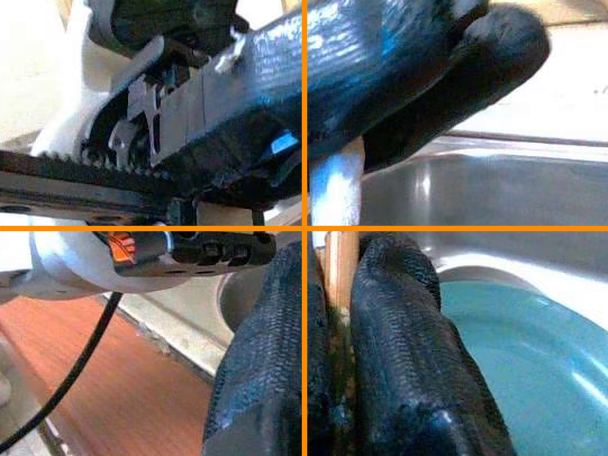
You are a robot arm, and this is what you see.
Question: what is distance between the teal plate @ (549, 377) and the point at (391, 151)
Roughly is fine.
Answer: 33cm

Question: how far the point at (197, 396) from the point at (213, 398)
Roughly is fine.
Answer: 22cm

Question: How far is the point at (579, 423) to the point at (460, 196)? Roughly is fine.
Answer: 26cm

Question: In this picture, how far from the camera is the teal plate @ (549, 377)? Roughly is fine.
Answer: 35cm

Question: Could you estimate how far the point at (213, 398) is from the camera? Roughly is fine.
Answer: 6cm

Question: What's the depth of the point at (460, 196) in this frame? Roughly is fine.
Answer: 52cm

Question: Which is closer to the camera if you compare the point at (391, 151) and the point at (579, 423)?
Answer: The point at (391, 151)

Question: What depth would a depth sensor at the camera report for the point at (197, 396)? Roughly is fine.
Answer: 26cm

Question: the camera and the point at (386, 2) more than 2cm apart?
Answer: Yep

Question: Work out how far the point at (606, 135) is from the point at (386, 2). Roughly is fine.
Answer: 49cm

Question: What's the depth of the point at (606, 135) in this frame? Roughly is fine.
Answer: 45cm

